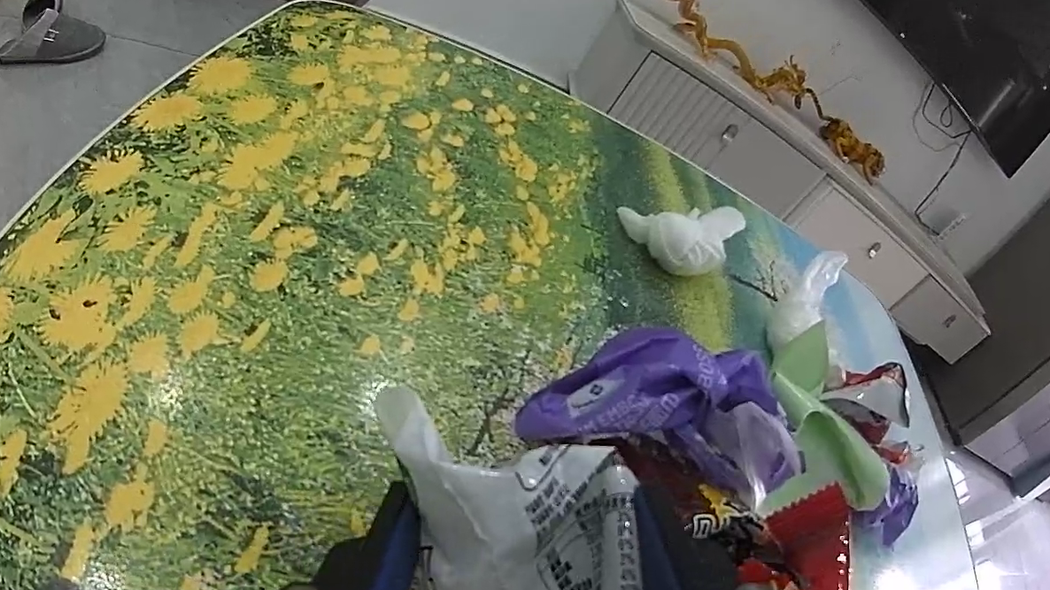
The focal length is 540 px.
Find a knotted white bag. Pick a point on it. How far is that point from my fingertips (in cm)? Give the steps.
Where the fingertips would meet: at (527, 493), depth ≈ 13.1 cm
Knotted white bag: at (677, 233), depth ≈ 25.9 cm
Forward = object depth − fingertip depth = 25.9 − 13.1 = 12.8 cm
Right of the fingertips ≈ 7.4 cm
Down from the fingertips ≈ -9.4 cm
Distance = √(forward² + right² + down²) = √(12.8² + 7.4² + (-9.4)²) = 17.5 cm
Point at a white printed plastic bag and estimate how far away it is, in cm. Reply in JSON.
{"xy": [536, 578], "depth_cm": 11.2}
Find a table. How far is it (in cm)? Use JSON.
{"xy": [181, 251], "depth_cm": 15.4}
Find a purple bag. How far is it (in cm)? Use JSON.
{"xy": [651, 393], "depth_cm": 16.2}
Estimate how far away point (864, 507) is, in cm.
20.4
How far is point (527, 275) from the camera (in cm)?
22.6
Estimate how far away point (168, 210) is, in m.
0.160
